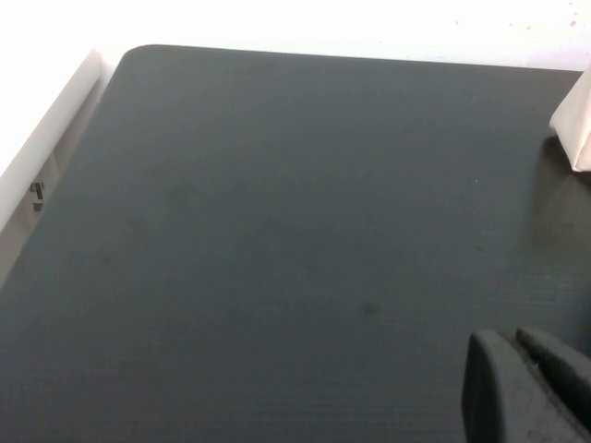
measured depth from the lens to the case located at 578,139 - 44.2 centimeters
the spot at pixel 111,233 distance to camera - 37.1 centimeters
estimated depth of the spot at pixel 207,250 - 36.2 centimeters
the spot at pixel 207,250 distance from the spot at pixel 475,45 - 40.7 centimeters
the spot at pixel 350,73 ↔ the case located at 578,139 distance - 22.1 centimeters
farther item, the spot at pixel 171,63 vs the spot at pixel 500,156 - The spot at pixel 171,63
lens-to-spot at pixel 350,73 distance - 56.0 centimeters
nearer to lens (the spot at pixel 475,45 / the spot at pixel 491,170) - The spot at pixel 491,170
